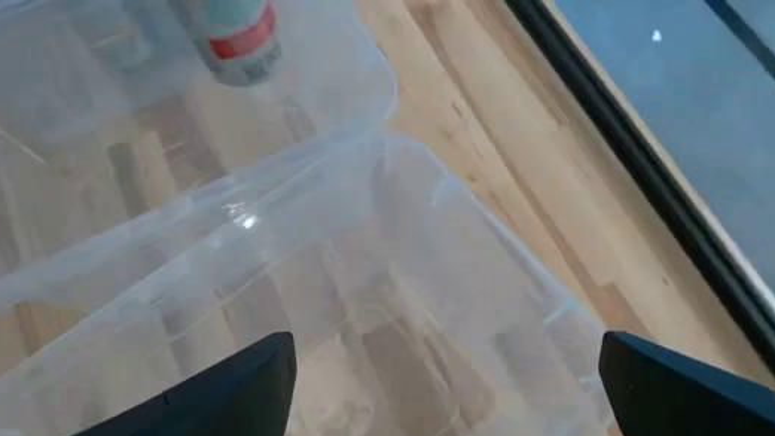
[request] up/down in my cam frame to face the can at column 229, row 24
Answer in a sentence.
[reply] For the jaws to point directly at the can at column 229, row 24, the camera frame direction is up.
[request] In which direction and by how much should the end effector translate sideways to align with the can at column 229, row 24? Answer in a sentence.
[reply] With respect to the gripper tips, the lateral displacement of the can at column 229, row 24 is 11.7 centimeters to the left.
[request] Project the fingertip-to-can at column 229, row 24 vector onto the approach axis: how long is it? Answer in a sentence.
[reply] Measured along the approach axis, the fingertips are short of the can at column 229, row 24 by 21.9 centimeters.
